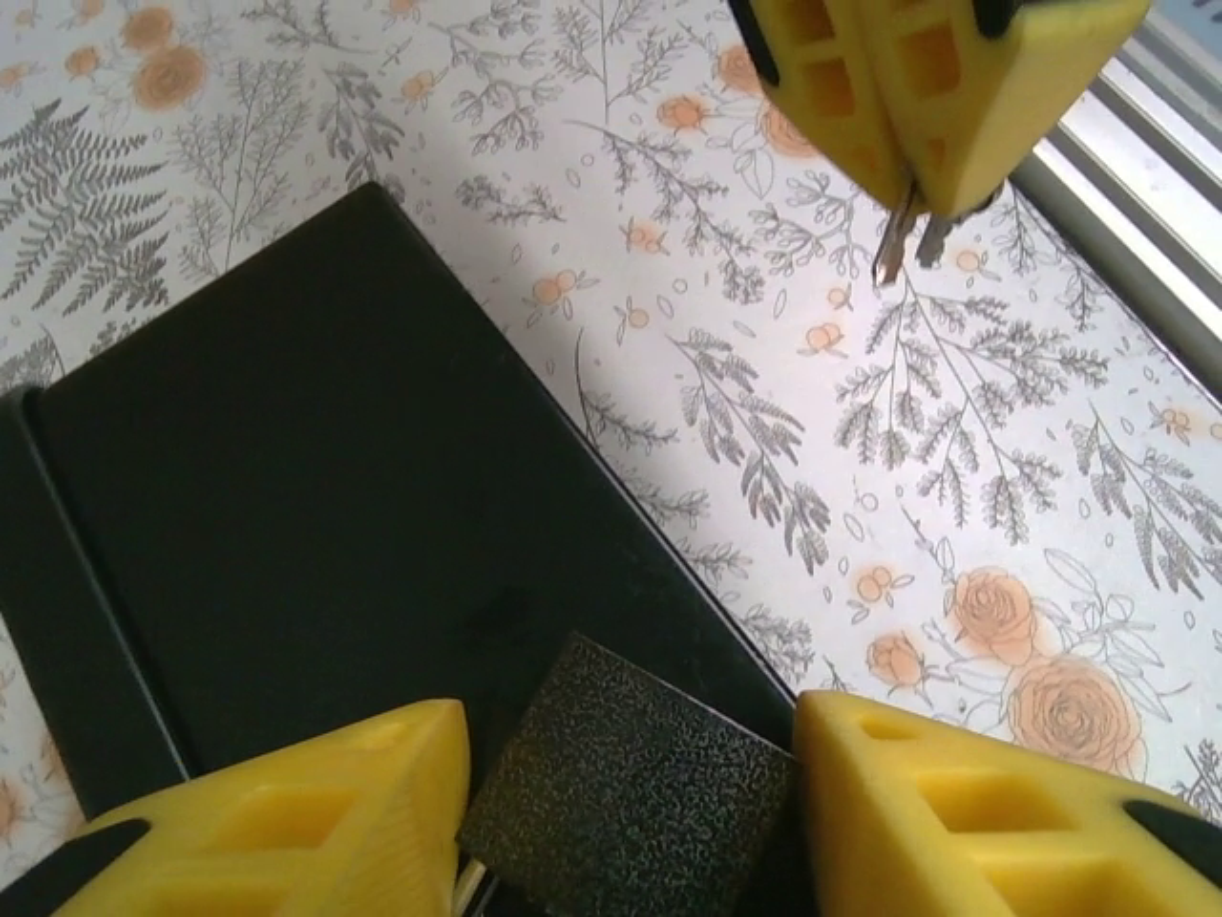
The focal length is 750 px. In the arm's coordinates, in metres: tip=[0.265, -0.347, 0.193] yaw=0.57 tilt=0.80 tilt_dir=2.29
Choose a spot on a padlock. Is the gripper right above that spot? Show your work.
Padlock: pixel (627, 822)
Spot straight below the gripper: (631, 732)
Offset right in the image ≈ 0.000 m
Offset up in the image ≈ -0.009 m
Image right, in the arm's axes = (cos(yaw), sin(yaw)) = (cos(0.57), sin(0.57)) = (0.842, 0.540)
Image up, in the arm's axes = (-sin(yaw), cos(yaw)) = (-0.540, 0.842)
Move = offset right * image right + offset up * image up = 0.000 * (0.842, 0.540) + (-0.009) * (-0.540, 0.842) = (0.005, -0.008) m
Goal = tip + move = (0.265, -0.347) + (0.005, -0.008) = (0.270, -0.355) m
Length of the move = sqrt(0.005^2 + (-0.008)^2) = 0.009 m
Lined up (within 0.02 m)? 0.009 < 0.02, so yes
